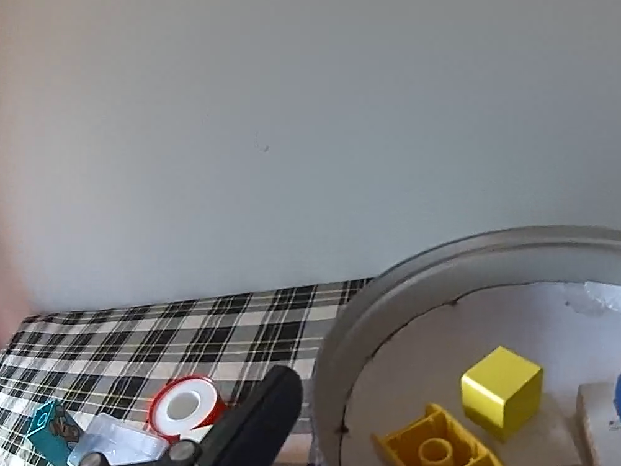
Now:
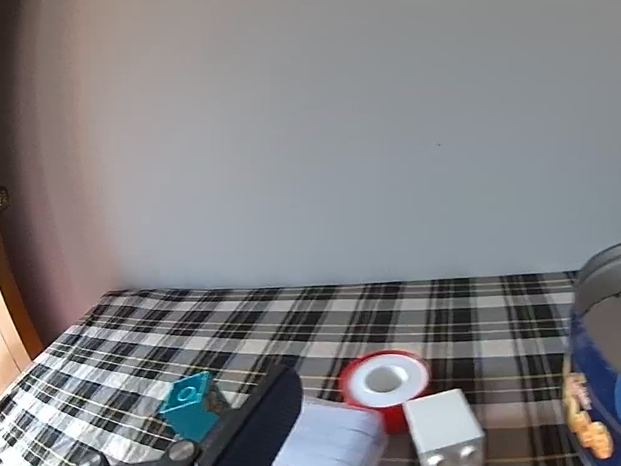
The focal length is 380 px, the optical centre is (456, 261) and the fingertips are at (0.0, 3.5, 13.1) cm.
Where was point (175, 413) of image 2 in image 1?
[34, 437]
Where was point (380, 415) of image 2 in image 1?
[166, 443]
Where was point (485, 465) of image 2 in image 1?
out of view
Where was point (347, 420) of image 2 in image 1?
[145, 446]
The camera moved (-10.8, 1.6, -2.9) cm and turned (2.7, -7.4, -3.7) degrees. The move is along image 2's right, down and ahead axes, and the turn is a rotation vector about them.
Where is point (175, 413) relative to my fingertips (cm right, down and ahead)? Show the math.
Match in image 1: (34, 437)
Lens distortion: too large to triangulate
Estimated depth: about 16.1 cm
Right of the camera: about -16.2 cm
Down from the camera: about 8.8 cm
From the fingertips = (right, down, depth) - fingertips = (-16.2, 8.8, 16.1) - (0.0, 3.5, 13.1) = (-16.2, 5.3, 3.0) cm
Between the fingers? no
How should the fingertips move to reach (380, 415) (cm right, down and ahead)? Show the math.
Match in image 1: (166, 443)
Lens distortion: too large to triangulate
Estimated depth: about 19.5 cm
Right of the camera: about -4.2 cm
Down from the camera: about 8.5 cm
From the fingertips = (right, down, depth) - fingertips = (-4.2, 8.5, 19.5) - (0.0, 3.5, 13.1) = (-4.2, 5.0, 6.4) cm
Between the fingers? no
